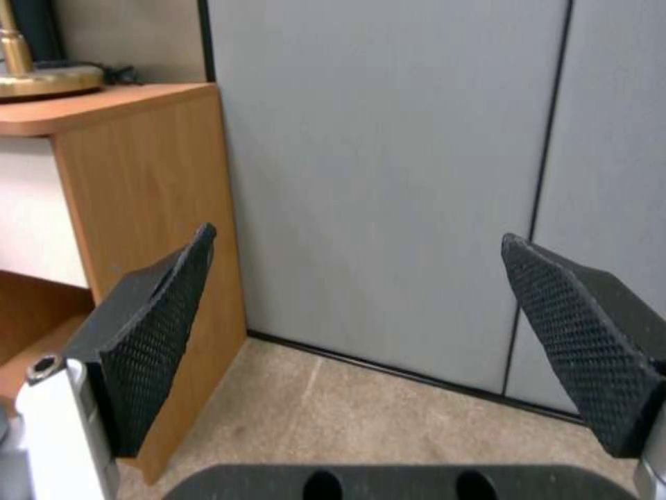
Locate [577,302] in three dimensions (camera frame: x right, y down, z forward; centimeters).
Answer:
(6.2, 1.0, 8.5)

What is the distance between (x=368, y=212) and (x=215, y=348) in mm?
353

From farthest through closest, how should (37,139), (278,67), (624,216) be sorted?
(278,67) > (624,216) > (37,139)

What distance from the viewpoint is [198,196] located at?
0.572 metres

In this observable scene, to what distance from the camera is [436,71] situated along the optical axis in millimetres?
484

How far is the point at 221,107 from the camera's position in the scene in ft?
2.018

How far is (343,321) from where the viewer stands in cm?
67.3

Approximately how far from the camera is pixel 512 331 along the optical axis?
1.846ft

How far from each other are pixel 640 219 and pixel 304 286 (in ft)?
1.747

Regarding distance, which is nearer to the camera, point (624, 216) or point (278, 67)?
point (624, 216)

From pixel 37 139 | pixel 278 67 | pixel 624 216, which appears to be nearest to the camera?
pixel 37 139

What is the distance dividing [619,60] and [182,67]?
26.12 inches

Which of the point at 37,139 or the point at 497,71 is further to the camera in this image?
the point at 497,71

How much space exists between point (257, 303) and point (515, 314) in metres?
0.501

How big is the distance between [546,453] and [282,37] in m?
0.651

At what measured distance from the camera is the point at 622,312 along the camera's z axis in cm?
7.8

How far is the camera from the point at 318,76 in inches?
21.34

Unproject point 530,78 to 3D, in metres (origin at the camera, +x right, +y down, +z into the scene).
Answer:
(0.262, -0.172, 0.448)

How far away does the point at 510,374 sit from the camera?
588 mm

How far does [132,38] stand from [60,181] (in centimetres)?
36.8

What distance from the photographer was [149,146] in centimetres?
46.5

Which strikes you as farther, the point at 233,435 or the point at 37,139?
the point at 233,435

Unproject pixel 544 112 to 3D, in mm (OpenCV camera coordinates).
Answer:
(286, -140, 454)
